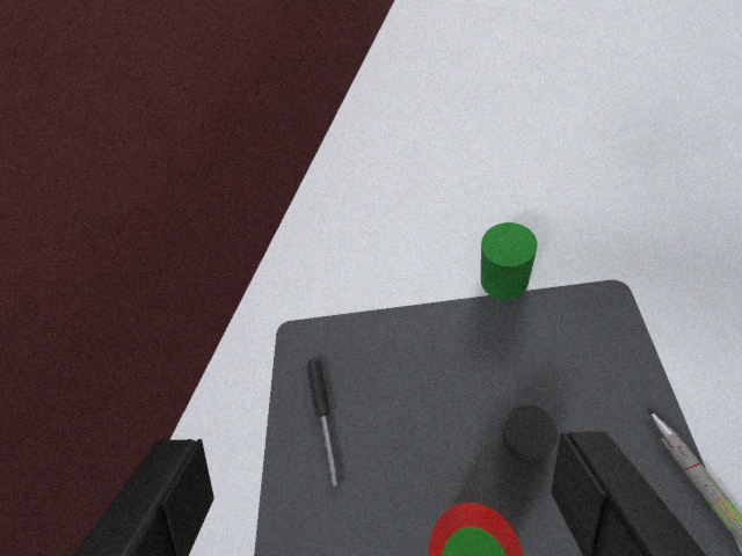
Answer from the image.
### Is the bottle on the gripper's right or left side?
Right, I think.

### How far should the fingers shift up or down, in the wrist frame, to be in line with the bottle?
Estimate: 8.9 cm down.

### how much to move the arm left or right and up or down so it lines up with the marker
The move is 23.8 cm to the right and 14.6 cm down.

### Is the cylinder located at <507, 260> within 5 cm of the gripper's line of approach? Answer yes or no.
No

### Looking at the gripper, is the cylinder located at <529, 433> off to its left or its right?
Right, judging by the image.

### how much further does the gripper need to advance to be level with the screwdriver
Still 22.3 cm.

### If the gripper moves 30 cm in the direction it points, is it still short of the marker, or not? Answer yes or no.
No

